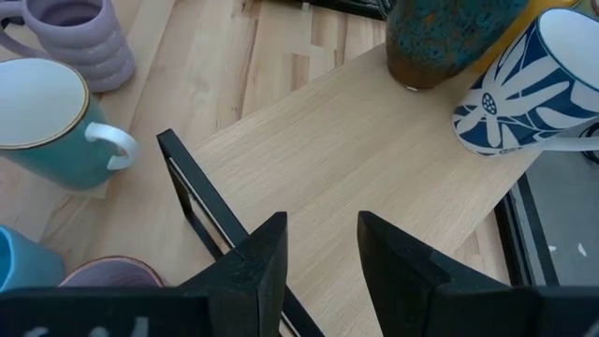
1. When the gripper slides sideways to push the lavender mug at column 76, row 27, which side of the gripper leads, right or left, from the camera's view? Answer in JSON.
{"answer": "left"}
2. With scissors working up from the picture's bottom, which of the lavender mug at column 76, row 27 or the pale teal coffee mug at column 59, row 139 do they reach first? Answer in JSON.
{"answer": "the pale teal coffee mug"}
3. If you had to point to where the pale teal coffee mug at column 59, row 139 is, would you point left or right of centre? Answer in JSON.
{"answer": "left"}
